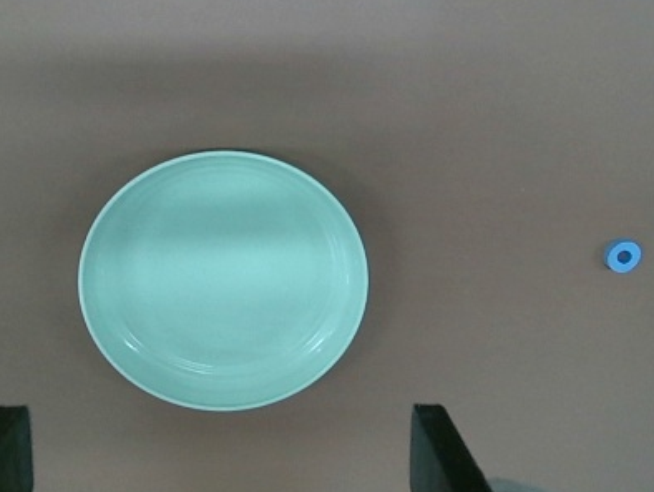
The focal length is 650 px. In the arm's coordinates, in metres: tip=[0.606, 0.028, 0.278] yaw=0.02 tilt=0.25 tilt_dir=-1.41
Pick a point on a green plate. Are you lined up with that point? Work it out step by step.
Green plate: at (223, 280)
Where the gripper would land: (231, 126)
Offset right in the picture: about -0.010 m
Offset up in the picture: about -0.110 m
Picture right, in the arm's axes = (cos(yaw), sin(yaw)) = (cos(0.02), sin(0.02)) = (1.000, 0.020)
Picture up, in the arm's axes = (-sin(yaw), cos(yaw)) = (-0.020, 1.000)
Move = offset right * picture right + offset up * picture up = -0.010 * (1.000, 0.020) + (-0.110) * (-0.020, 1.000) = (-0.008, -0.110) m
New position = tip + move = (0.606, 0.028) + (-0.008, -0.110) = (0.598, -0.082) m
Length of the move = sqrt((-0.008)^2 + (-0.110)^2) = 0.110 m
Lined up (within 0.02 m)? 0.110 >= 0.02, so no
